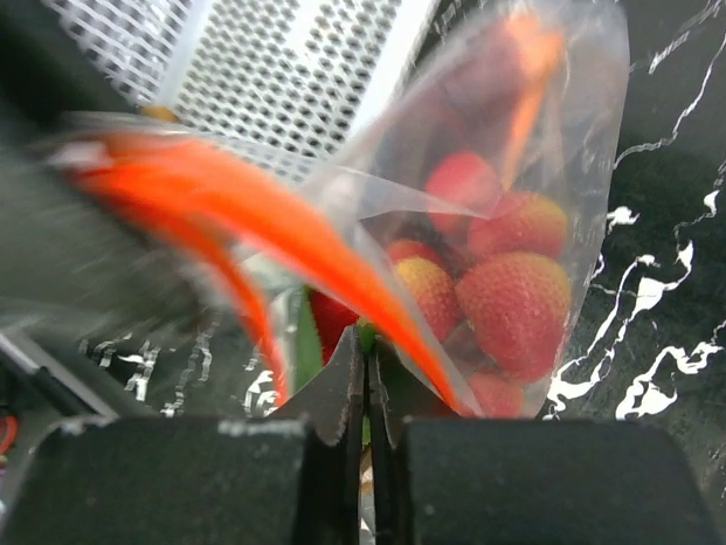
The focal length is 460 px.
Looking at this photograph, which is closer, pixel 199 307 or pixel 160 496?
pixel 160 496

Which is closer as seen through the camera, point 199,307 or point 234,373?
point 199,307

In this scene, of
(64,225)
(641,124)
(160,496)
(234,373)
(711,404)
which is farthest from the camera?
(234,373)

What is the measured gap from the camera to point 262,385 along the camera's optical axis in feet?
1.115

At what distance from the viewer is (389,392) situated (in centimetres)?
9.3

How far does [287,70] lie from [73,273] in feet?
1.052

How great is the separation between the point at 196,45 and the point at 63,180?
37.1cm

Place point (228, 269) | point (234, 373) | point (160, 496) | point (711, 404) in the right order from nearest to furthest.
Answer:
1. point (160, 496)
2. point (228, 269)
3. point (711, 404)
4. point (234, 373)

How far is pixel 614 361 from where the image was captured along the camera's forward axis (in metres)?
0.265

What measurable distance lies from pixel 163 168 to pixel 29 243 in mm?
21

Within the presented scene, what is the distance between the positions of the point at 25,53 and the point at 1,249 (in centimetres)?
3.0

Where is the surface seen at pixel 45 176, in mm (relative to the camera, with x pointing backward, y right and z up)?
(-59, -41, 12)

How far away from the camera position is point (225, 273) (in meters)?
0.082

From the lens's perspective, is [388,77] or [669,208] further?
[388,77]

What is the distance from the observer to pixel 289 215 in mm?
67

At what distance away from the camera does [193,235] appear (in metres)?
0.074

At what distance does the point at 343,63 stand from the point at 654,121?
0.684 ft

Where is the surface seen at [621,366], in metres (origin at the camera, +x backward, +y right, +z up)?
(-0.264, 0.152, -0.055)

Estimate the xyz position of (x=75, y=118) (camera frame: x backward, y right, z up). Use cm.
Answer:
(-7.4, -4.6, 2.5)

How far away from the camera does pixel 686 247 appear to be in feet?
0.845

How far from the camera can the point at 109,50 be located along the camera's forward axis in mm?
382

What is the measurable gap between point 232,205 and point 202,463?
0.040m

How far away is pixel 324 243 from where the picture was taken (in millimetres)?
69
